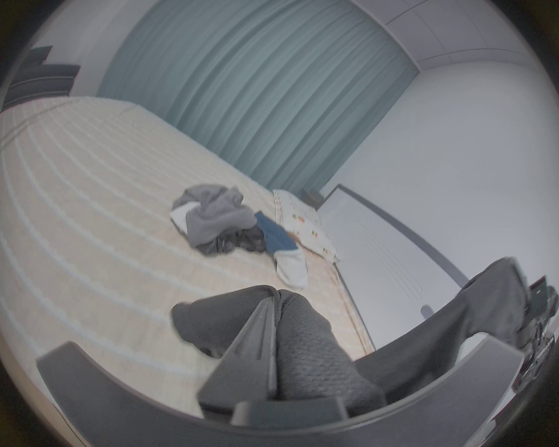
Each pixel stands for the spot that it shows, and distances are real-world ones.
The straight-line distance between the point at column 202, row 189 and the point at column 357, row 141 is 5.6 feet.
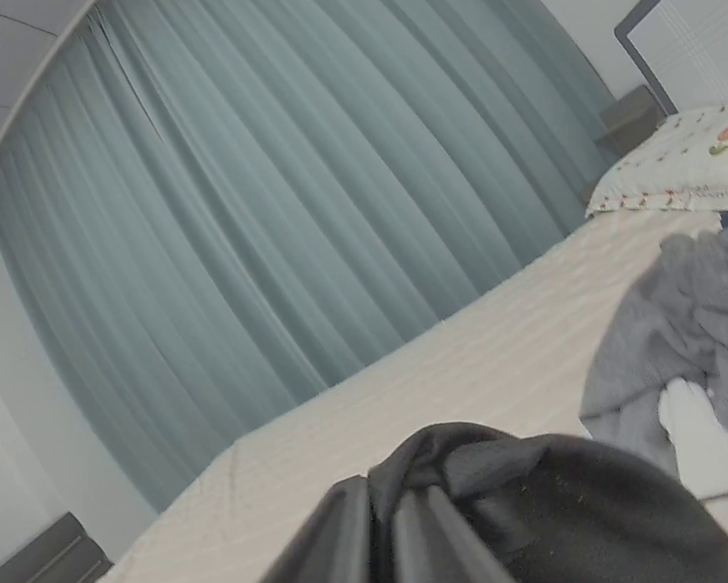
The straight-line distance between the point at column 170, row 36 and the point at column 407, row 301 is 5.7 feet.
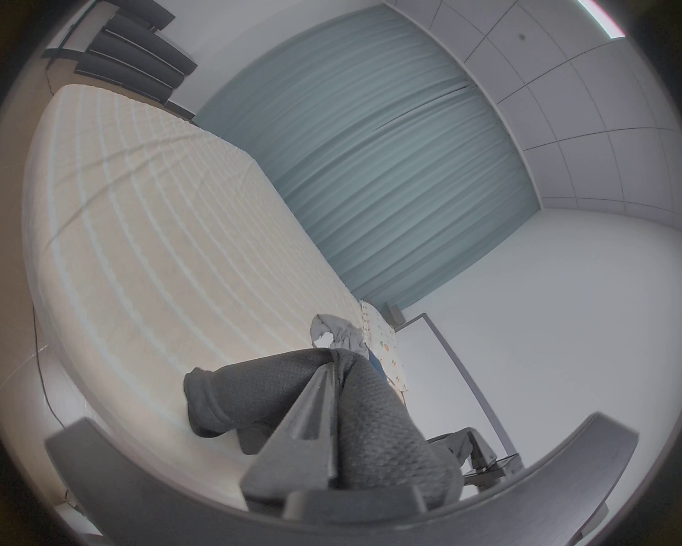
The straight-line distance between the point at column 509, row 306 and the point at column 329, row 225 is 5.5 feet.
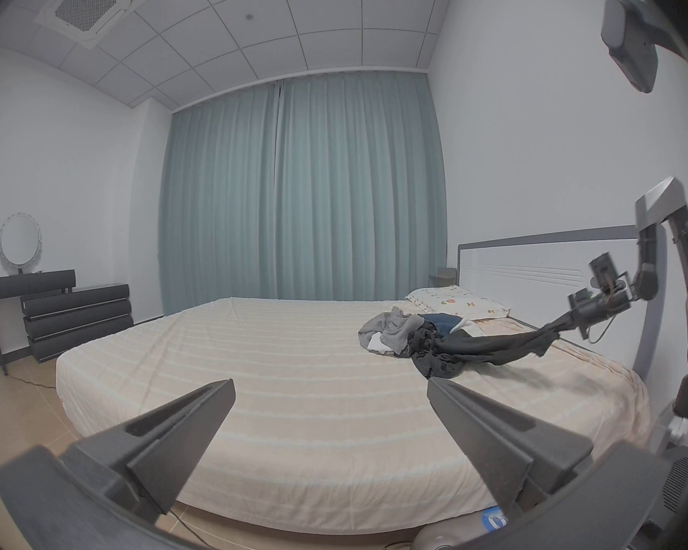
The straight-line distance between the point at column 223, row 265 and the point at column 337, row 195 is 4.7 feet.
